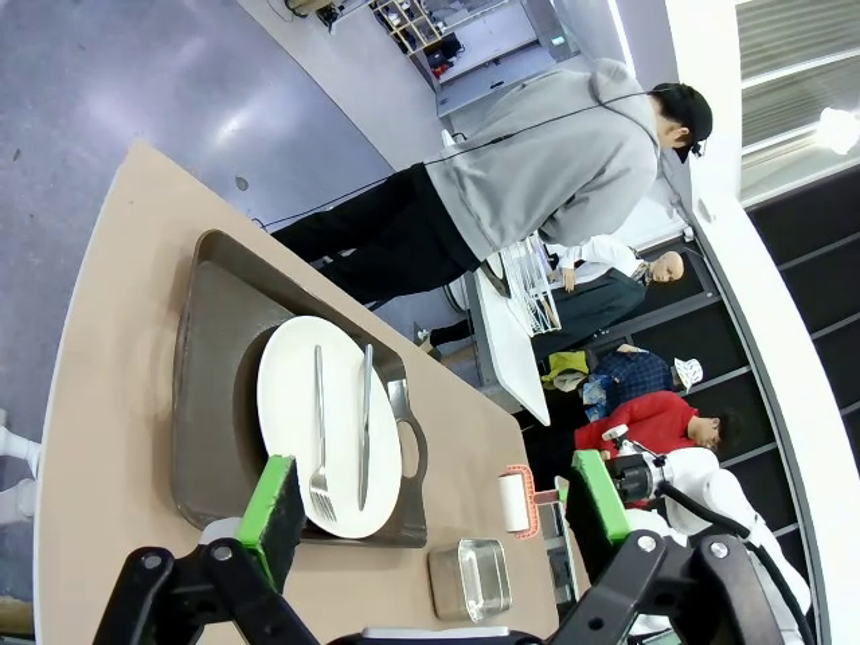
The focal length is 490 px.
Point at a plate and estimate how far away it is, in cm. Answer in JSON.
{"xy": [289, 405], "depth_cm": 47.9}
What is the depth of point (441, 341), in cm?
289.9
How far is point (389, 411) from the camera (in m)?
0.645
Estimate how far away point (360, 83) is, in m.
3.224
